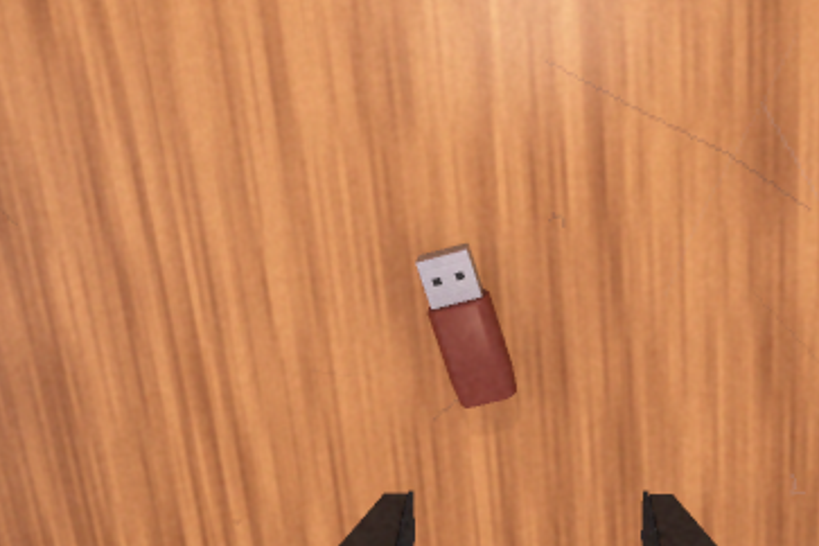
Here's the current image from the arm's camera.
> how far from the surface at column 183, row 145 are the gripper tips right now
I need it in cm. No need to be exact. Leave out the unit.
12
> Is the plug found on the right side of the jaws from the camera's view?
No
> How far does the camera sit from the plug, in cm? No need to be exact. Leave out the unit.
21
